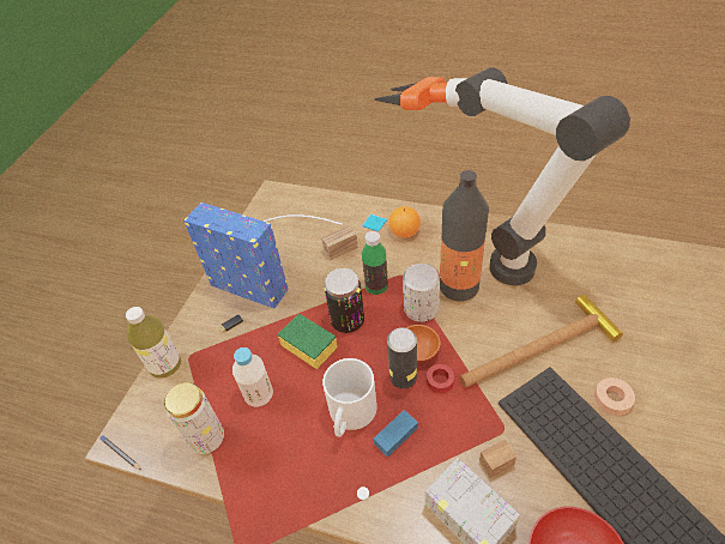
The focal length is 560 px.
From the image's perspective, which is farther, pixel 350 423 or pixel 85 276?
pixel 85 276

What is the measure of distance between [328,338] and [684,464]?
2.180ft

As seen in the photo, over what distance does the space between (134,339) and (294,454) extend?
36.4 centimetres

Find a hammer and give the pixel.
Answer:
(547, 342)

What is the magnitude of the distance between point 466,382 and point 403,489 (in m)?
0.227

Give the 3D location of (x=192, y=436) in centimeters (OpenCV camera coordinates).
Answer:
(-29.1, 28.2, 96.7)

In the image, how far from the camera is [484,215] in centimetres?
104.5

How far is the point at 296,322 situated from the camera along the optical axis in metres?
1.156

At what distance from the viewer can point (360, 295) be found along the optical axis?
3.662 feet

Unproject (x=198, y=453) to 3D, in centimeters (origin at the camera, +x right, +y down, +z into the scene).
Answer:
(-29.6, 32.7, 102.0)

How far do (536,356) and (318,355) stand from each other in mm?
430

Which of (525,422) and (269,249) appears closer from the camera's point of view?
(525,422)

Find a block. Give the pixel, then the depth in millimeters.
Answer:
(497, 458), 945 millimeters

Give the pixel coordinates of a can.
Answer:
(403,357)

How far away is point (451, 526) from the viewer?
35.13 inches

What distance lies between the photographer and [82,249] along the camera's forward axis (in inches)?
105.28

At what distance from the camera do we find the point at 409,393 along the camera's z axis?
1075mm

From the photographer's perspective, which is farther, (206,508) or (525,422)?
(206,508)

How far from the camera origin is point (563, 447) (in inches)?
38.04

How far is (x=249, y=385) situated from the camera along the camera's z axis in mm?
1021
